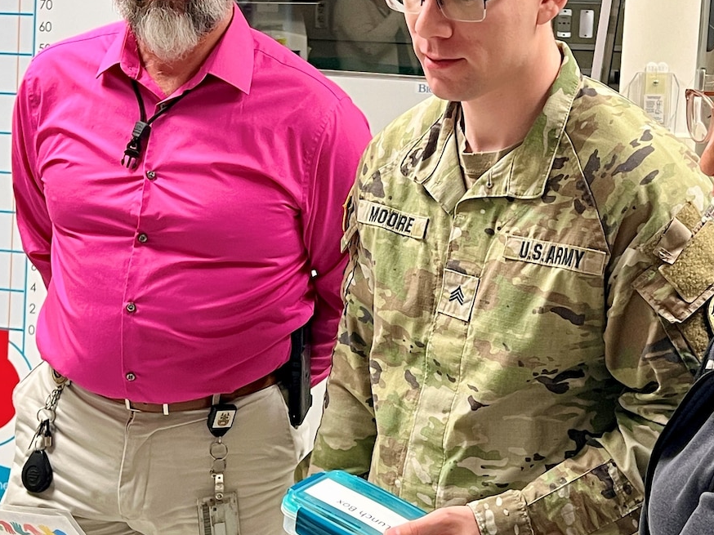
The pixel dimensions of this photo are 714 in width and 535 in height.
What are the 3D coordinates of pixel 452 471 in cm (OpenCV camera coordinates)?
(12, 26, 137)

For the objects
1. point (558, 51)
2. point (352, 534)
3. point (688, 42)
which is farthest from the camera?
point (688, 42)

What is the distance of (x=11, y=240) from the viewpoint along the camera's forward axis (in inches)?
130

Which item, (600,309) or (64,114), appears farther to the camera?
(64,114)

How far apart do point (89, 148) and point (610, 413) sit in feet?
3.56

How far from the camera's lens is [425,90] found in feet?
11.0

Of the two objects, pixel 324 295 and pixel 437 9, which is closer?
pixel 437 9

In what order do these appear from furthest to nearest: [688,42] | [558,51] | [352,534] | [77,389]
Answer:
[688,42] → [77,389] → [558,51] → [352,534]

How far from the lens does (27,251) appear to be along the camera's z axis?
7.57 feet

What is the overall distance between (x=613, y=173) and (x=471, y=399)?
1.07 feet

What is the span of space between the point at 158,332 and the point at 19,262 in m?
1.59

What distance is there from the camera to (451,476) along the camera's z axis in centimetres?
137

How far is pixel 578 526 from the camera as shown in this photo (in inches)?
51.0

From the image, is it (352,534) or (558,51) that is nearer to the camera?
(352,534)

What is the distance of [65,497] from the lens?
1955mm

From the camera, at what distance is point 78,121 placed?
201 centimetres

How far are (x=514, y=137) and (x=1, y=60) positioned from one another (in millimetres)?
2286

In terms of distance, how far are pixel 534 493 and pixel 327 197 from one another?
0.82 metres

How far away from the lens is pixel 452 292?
1.39m

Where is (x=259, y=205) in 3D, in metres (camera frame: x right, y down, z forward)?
(-0.17, -0.11, 1.90)

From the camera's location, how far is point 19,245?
3283mm

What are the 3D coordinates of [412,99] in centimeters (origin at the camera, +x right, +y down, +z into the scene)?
(17, -52, 336)

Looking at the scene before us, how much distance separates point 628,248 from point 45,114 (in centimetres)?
123
